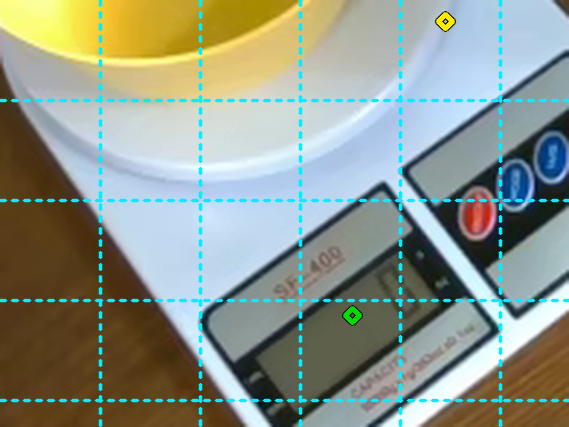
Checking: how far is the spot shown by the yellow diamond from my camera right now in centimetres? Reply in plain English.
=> Somewhere near 29.3cm.
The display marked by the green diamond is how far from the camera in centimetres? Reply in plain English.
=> Roughly 27.1cm.
